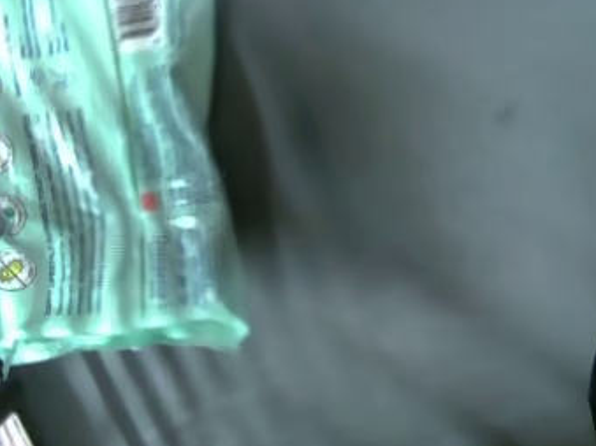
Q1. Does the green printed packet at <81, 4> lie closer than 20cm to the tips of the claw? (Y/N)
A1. Y

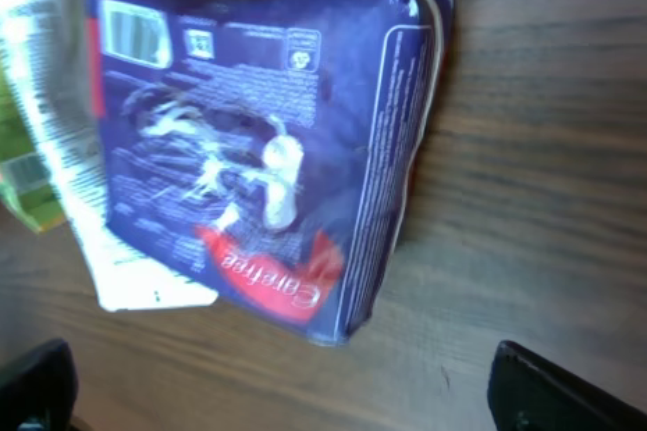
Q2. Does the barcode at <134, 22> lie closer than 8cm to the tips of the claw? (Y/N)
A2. N

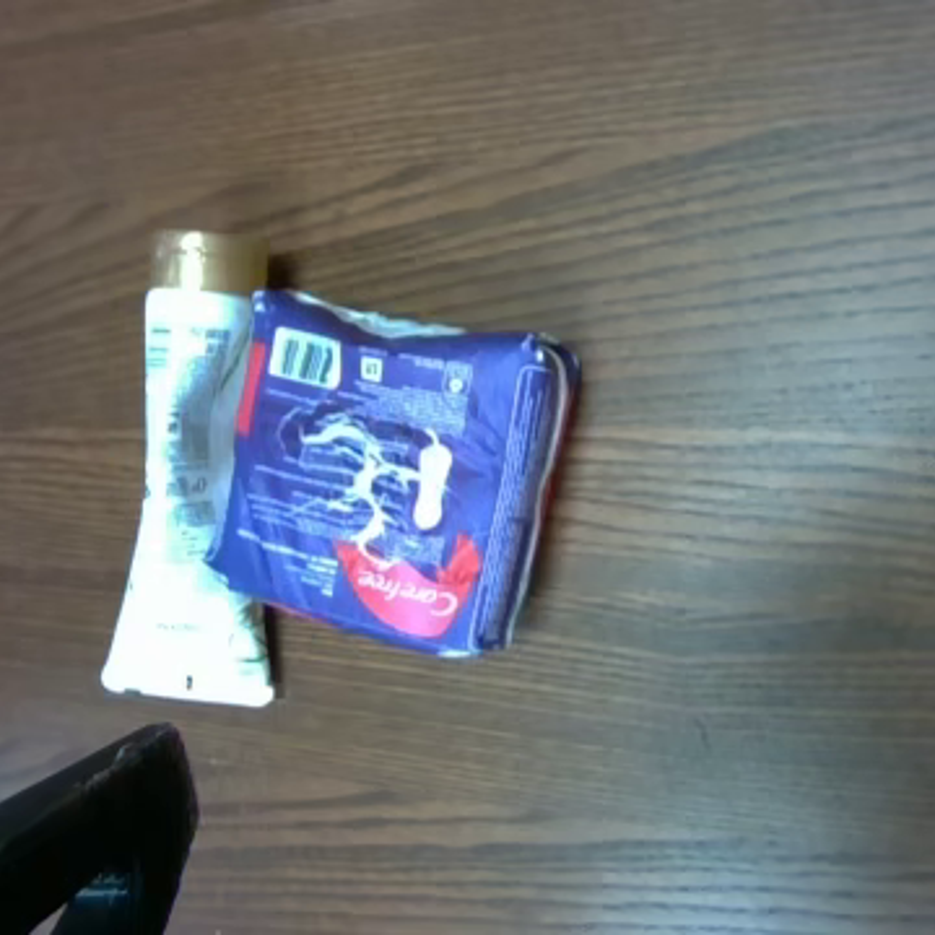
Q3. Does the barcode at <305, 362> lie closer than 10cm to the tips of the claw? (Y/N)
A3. N

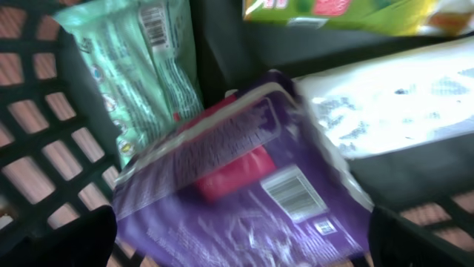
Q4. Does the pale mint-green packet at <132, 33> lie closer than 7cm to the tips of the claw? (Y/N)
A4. N

